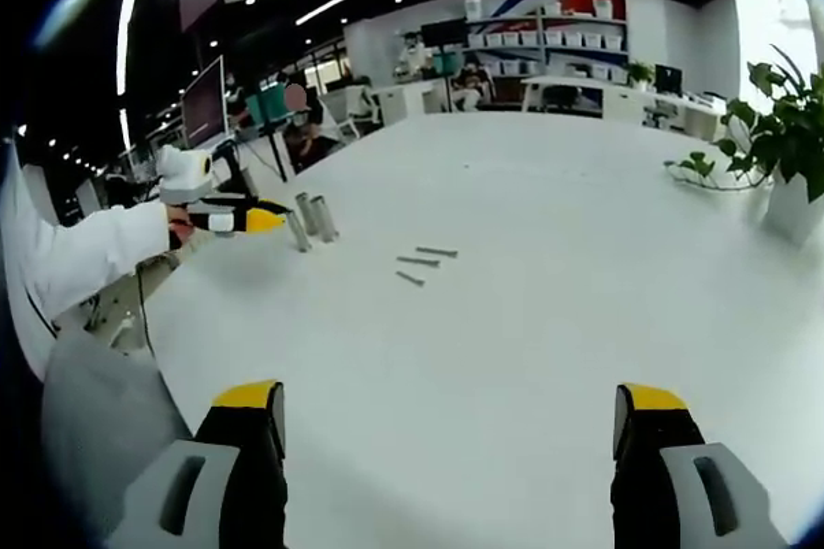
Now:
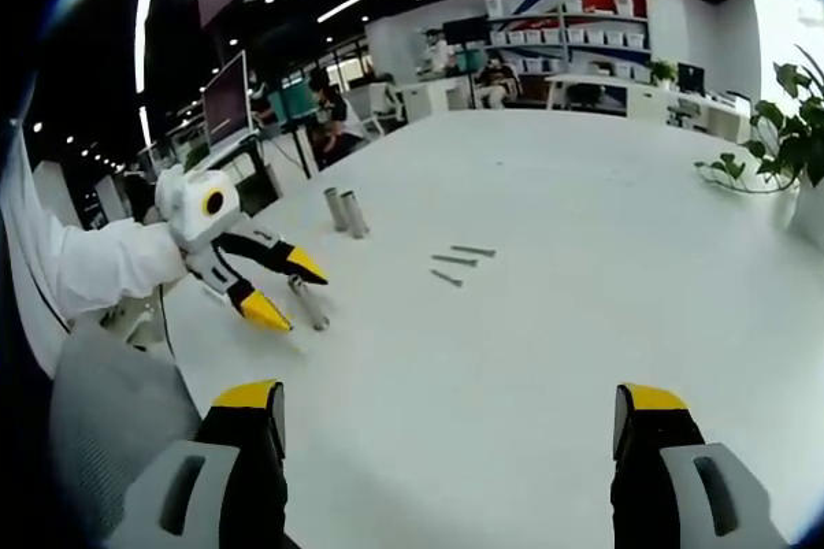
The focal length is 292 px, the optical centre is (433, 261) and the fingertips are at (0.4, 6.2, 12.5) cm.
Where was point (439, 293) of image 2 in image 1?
[406, 295]
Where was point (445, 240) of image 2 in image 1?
[412, 242]
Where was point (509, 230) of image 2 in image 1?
[480, 232]
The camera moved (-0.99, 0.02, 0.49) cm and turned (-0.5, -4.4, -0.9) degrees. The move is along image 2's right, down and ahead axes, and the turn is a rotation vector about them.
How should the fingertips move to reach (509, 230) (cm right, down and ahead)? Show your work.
Match in image 1: (480, 232)
Lens distortion: small
With the camera's turn undone = (480, 232) rotated by (0.5, 4.4, 0.9) degrees = (504, 230)
Disparity in x = 504 - 509 = -5 px, too small to triangulate
Depth: about 34.2 cm
Right of the camera: about 9.1 cm
Down from the camera: about -3.7 cm
Offset = (right, down, depth) - fingertips = (9.1, -3.7, 34.2) - (0.4, 6.2, 12.5) = (8.7, -9.9, 21.7) cm
If I closed now, would that point be between the fingertips? no
